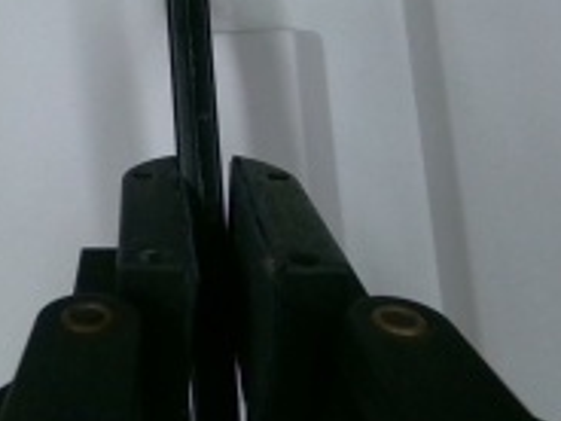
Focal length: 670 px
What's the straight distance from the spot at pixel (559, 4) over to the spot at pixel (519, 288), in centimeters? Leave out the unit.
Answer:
6.4
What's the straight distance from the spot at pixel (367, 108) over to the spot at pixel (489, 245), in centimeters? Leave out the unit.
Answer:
4.0
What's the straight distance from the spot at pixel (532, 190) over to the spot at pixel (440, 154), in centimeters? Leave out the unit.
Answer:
2.1
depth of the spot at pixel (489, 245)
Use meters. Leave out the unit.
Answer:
0.156
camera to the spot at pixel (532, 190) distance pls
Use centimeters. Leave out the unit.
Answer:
15.9
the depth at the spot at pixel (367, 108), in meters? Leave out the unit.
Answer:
0.146
